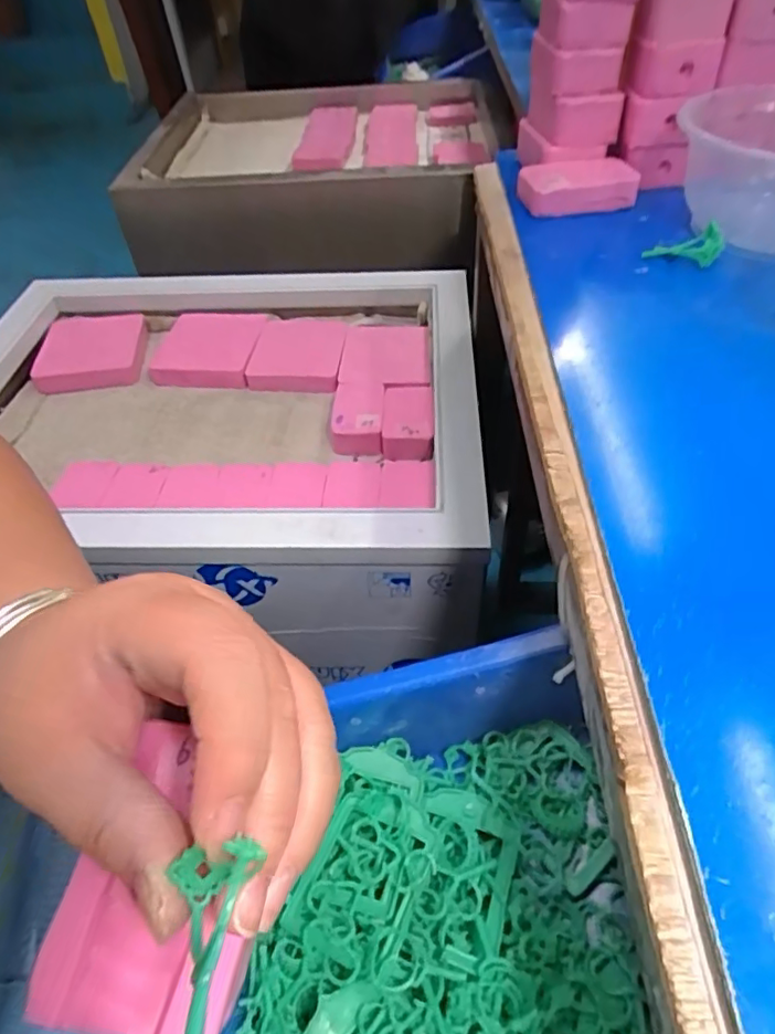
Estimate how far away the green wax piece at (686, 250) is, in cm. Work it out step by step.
Edges: (643, 259), (718, 228)
Real size: about 4.8 cm
Size in pixels = sqrt((718 - 643)^2 + (259 - 228)^2) = 81 px
Focal length: about 620 px
Distance = focal length * real size / size in pixels = 620 * 4.8 / 81 = 36.7 cm
